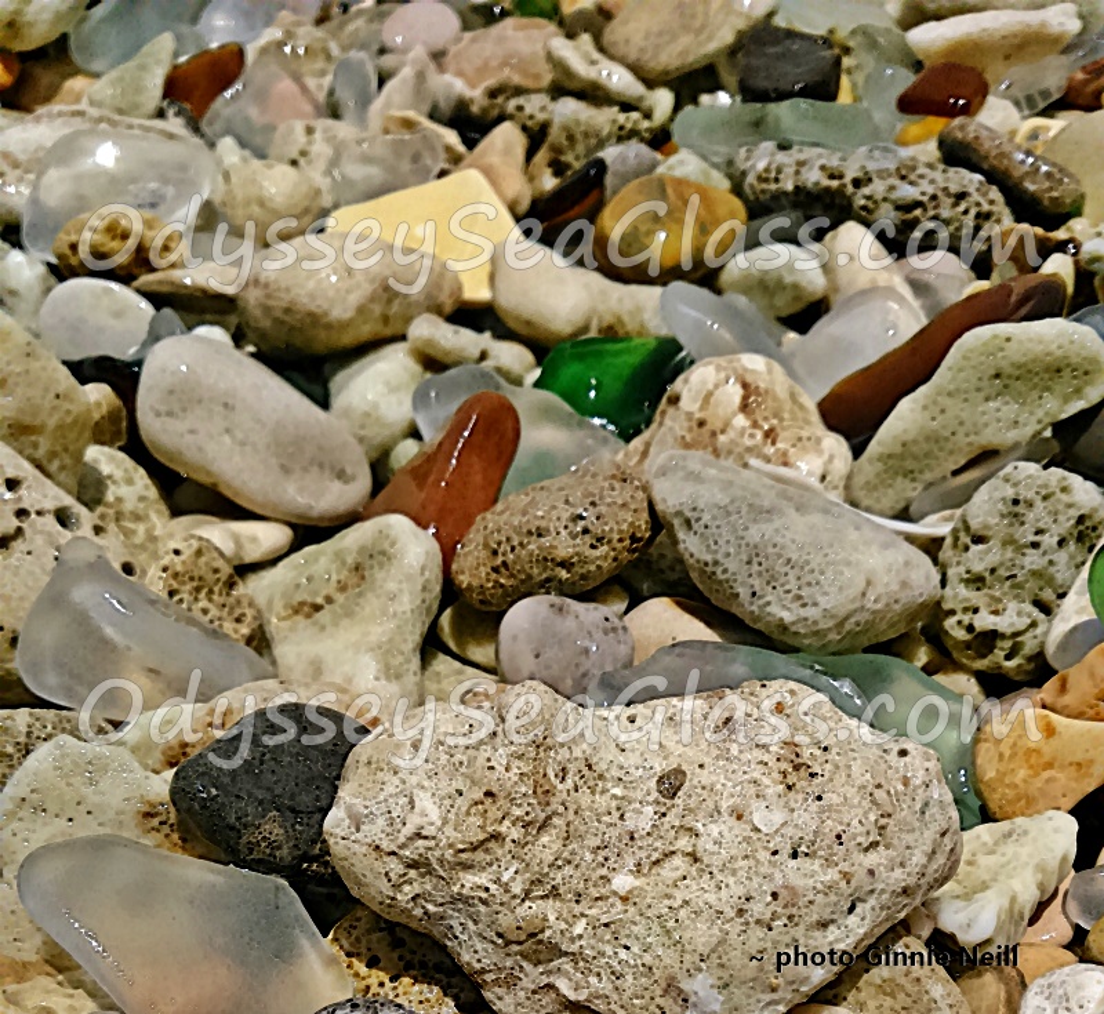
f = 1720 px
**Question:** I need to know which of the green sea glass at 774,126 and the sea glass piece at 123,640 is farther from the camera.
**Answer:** the green sea glass

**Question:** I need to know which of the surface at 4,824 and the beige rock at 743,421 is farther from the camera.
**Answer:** the beige rock at 743,421

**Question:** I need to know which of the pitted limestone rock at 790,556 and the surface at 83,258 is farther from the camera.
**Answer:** the surface at 83,258

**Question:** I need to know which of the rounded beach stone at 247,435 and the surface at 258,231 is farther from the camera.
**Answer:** the surface at 258,231

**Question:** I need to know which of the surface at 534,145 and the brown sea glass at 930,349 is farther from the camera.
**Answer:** the surface at 534,145

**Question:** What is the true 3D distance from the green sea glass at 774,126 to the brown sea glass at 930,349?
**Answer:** 54 millimeters

